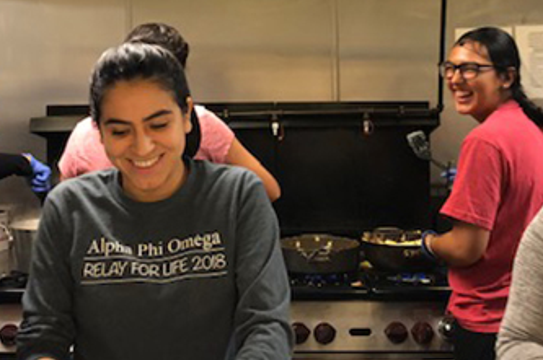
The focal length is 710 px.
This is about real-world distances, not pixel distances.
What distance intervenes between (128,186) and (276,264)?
0.96ft

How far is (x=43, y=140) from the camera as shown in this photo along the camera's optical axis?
112 inches

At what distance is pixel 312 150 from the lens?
2.74 meters

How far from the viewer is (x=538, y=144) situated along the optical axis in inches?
75.5

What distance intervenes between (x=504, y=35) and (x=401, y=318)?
0.91m

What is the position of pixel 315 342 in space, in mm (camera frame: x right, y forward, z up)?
(137, 2245, -508)

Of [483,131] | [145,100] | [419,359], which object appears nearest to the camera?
[145,100]

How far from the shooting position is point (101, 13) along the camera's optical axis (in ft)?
9.35

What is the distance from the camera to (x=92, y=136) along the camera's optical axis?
74.6 inches

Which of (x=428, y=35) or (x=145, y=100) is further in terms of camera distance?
(x=428, y=35)

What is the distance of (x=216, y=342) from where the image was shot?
1.19 m

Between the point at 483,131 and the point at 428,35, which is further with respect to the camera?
the point at 428,35

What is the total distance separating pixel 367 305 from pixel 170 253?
116 centimetres

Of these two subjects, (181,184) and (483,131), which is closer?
(181,184)

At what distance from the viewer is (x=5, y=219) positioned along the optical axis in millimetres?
2601

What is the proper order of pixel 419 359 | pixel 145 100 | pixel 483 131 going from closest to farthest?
1. pixel 145 100
2. pixel 483 131
3. pixel 419 359

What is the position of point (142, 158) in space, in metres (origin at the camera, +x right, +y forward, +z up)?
(-0.21, 1.16, 0.04)

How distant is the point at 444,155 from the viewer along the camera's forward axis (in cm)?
287

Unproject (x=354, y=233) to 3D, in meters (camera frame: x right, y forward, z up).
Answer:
(0.32, 2.73, -0.20)

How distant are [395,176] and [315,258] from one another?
61 cm

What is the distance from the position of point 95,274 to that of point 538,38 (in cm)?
228

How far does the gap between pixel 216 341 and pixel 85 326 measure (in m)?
0.22

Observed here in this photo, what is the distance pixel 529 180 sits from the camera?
1.88m
